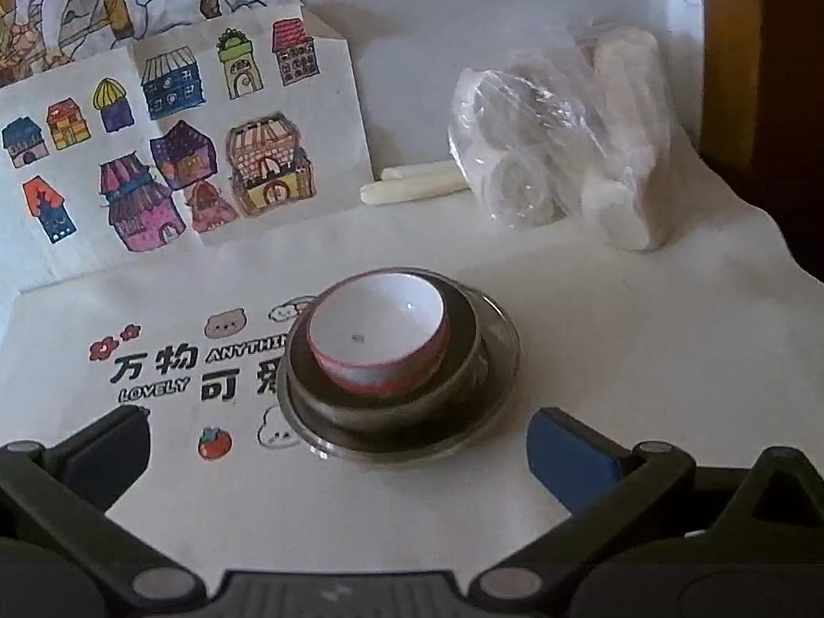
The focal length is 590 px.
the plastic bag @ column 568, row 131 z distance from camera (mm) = 438
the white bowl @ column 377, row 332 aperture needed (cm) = 9.0
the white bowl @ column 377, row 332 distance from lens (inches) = 14.5
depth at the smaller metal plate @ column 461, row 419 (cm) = 34.2
